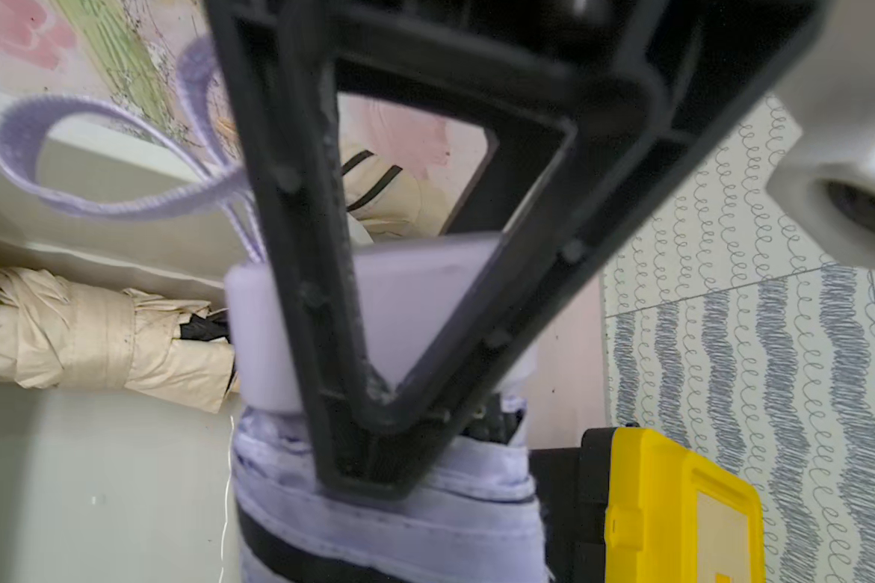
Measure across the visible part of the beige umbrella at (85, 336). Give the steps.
True span ≈ 5.3 cm
Endpoints: (78, 389), (92, 285)
Apparent span = sqrt((92 - 78)^2 + (389 - 285)^2) = 105 px
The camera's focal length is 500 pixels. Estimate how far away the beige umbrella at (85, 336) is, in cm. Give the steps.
Distance = focal length * true span / apparent span = 500 * 5.3 / 105 = 25.2 cm
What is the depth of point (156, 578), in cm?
31.6
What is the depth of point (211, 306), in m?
0.33
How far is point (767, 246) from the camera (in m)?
0.56
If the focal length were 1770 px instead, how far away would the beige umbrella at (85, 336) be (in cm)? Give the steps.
Distance = focal length * true span / apparent span = 1770 * 5.3 / 105 = 89.3 cm
